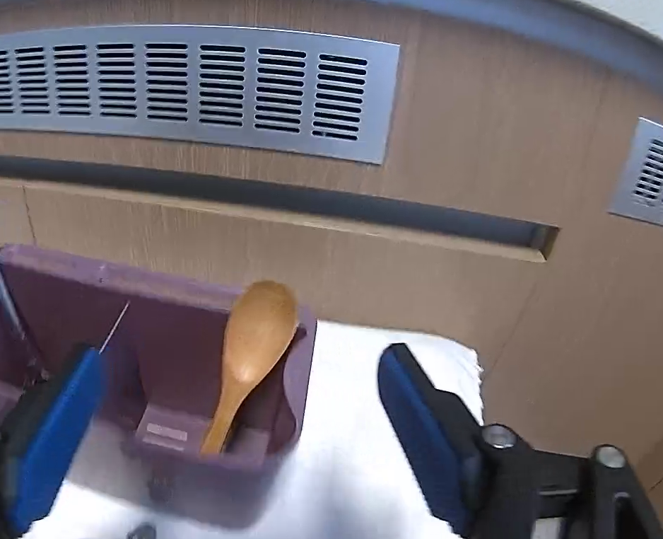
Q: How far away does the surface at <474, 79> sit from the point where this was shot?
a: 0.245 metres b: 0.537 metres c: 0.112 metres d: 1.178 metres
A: a: 0.245 metres
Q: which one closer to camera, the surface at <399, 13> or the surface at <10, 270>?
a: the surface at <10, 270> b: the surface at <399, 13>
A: a: the surface at <10, 270>
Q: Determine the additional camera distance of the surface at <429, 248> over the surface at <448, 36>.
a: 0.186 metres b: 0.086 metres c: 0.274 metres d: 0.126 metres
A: b: 0.086 metres
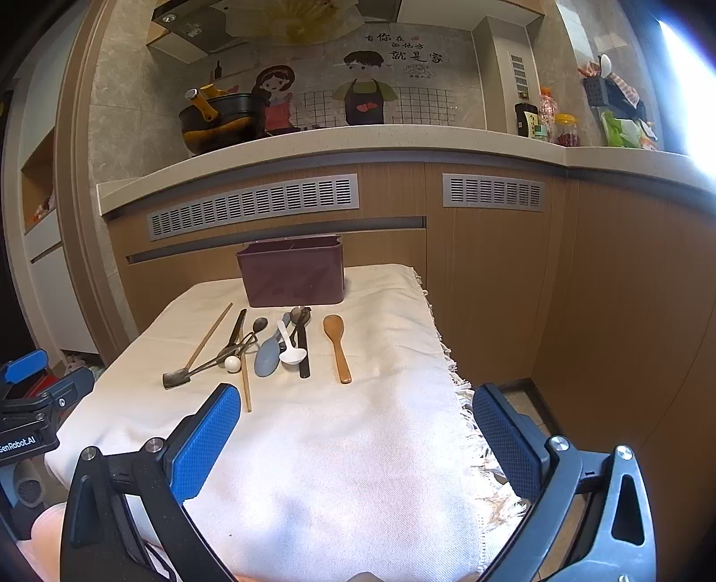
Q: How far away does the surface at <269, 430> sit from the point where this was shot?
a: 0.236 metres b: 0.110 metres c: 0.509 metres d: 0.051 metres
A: a: 0.236 metres
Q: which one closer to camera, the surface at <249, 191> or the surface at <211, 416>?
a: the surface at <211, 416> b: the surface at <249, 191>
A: a: the surface at <211, 416>
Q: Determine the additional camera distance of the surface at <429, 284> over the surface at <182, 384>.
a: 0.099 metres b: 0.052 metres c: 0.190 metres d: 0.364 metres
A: d: 0.364 metres
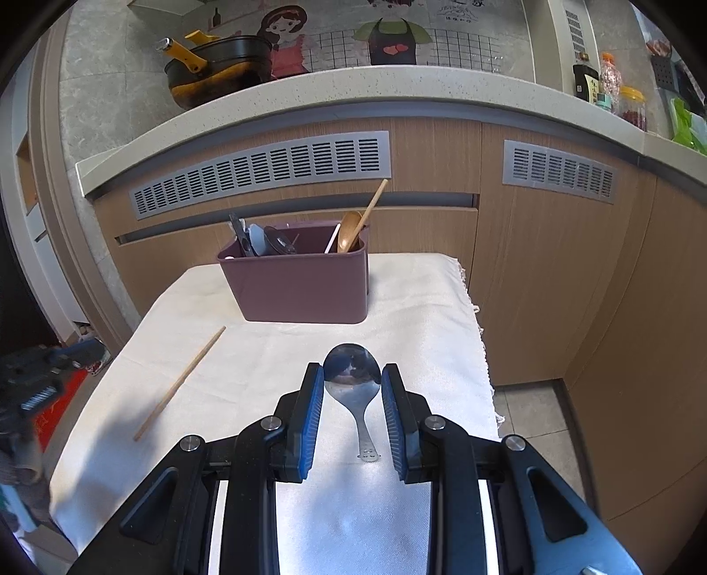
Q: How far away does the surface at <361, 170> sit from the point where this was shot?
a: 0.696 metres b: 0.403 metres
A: b: 0.403 metres
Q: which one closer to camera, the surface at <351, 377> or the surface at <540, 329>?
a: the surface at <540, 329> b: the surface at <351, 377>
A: b: the surface at <351, 377>
